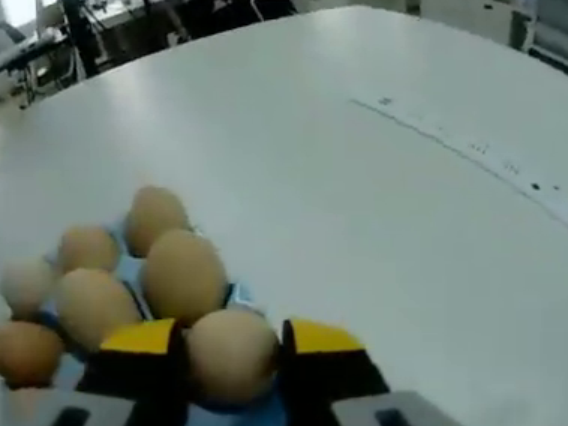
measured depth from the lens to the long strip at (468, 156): 27.7 centimetres
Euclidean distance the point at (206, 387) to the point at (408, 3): 364.4 centimetres
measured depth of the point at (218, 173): 27.4 centimetres
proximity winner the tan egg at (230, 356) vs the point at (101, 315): the tan egg at (230, 356)
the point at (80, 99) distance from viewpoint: 43.7 centimetres
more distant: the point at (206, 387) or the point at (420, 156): the point at (420, 156)
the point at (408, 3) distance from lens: 262.0 centimetres
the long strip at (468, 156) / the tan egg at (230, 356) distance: 29.1 centimetres
